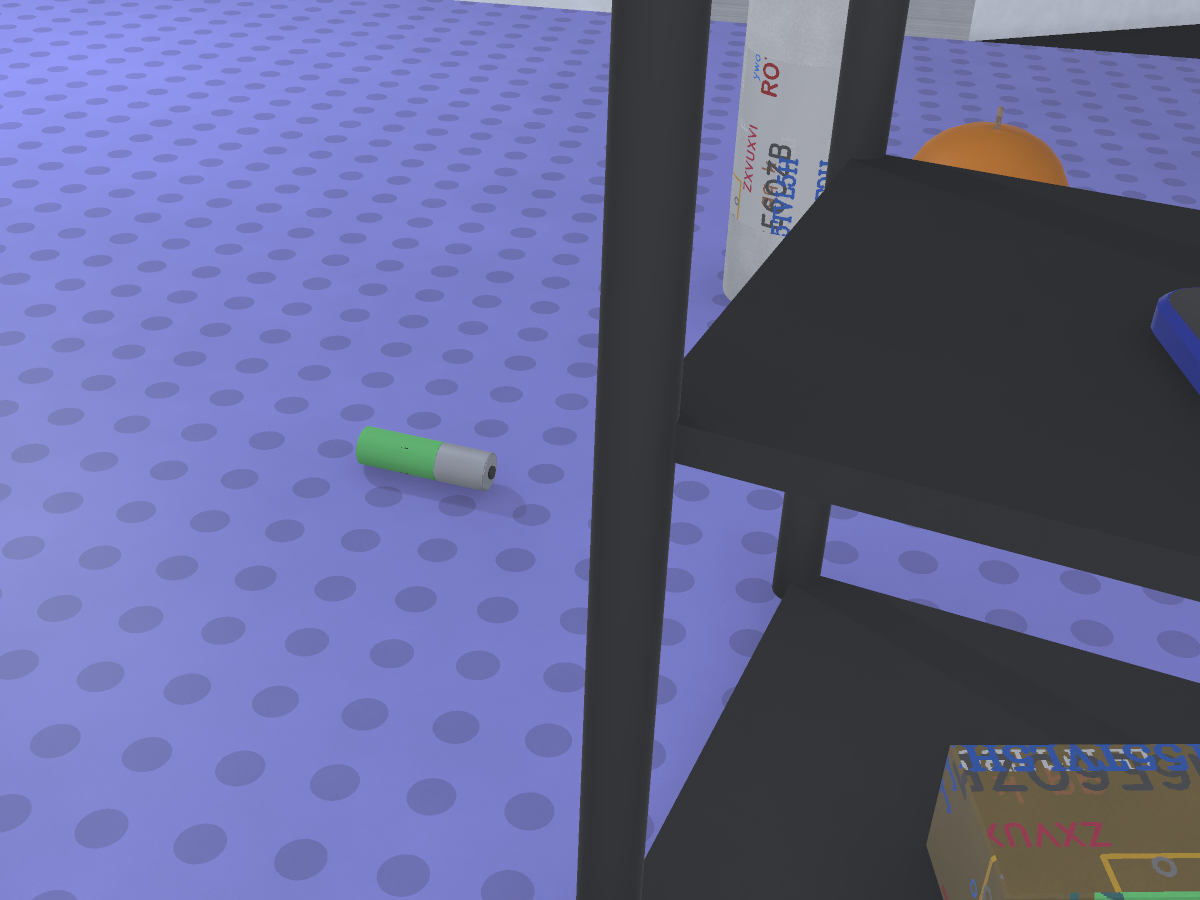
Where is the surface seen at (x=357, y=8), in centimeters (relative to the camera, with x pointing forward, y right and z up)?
(103.5, -18.6, 33.8)

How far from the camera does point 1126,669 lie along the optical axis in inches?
15.95

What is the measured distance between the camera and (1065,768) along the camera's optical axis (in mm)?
319

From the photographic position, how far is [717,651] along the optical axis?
16.45 inches

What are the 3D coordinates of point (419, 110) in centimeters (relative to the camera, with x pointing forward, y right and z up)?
(83.9, -11.2, 21.1)

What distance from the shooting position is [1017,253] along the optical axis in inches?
12.20

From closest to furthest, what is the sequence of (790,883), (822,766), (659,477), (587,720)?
(659,477), (587,720), (790,883), (822,766)

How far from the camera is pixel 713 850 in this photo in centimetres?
34.1

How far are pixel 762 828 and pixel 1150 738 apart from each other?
119 mm

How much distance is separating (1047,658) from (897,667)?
0.047 meters

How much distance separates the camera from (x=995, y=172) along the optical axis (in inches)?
23.87

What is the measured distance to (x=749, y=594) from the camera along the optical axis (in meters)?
0.442

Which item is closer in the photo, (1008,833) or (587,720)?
(587,720)

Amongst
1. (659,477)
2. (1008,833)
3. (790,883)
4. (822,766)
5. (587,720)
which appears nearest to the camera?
(659,477)

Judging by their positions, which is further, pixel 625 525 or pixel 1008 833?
pixel 1008 833

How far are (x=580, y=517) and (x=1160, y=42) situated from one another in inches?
155.16

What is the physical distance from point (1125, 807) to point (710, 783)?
10.4cm

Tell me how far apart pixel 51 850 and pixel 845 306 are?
9.45 inches

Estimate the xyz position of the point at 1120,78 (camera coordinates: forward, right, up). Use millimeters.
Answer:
(951, 367, 262)

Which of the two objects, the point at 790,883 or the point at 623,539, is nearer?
the point at 623,539

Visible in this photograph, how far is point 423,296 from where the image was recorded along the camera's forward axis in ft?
2.032

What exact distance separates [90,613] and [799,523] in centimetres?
22.4

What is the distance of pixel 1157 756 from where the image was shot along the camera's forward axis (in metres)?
0.323
